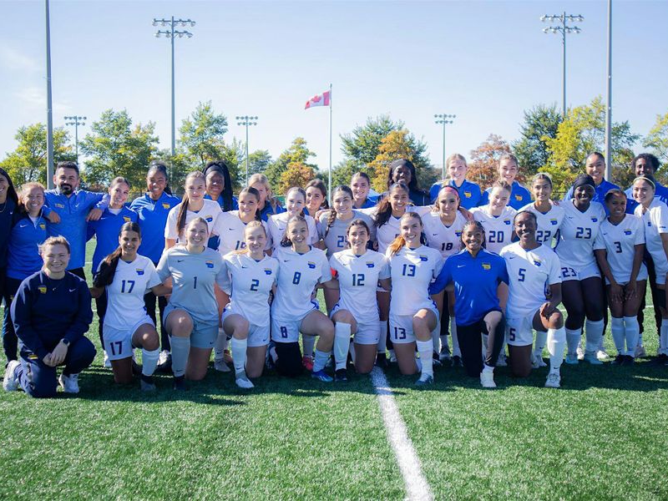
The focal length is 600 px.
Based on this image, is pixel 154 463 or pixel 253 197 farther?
pixel 253 197

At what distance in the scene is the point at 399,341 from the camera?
470cm

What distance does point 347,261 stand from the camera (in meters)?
4.73

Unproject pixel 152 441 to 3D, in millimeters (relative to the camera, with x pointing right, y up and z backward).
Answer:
(-998, -1048, -3295)

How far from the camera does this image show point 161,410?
3.82 meters

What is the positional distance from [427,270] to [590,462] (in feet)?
6.44

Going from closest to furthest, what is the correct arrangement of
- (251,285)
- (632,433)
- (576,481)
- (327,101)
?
1. (576,481)
2. (632,433)
3. (251,285)
4. (327,101)

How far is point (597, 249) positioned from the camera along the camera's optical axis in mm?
5094

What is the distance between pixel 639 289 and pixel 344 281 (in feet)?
8.56

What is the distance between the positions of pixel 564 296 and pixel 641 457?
2078mm

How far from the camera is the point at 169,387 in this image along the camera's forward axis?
436 cm

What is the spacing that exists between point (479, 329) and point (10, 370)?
3439 mm

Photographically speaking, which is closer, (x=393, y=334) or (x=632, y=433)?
(x=632, y=433)

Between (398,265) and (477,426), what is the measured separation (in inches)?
60.9

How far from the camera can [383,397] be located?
13.4ft

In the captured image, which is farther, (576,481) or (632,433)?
(632,433)

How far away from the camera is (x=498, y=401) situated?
3994mm

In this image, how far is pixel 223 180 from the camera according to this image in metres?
5.33

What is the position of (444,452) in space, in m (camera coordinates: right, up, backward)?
(0.57, -1.05, -3.13)

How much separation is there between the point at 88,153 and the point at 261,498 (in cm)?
3465

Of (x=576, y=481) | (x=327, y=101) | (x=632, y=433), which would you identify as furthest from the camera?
(x=327, y=101)

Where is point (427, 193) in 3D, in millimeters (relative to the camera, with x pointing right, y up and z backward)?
(935, 575, -6068)

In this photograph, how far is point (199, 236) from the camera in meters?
4.46
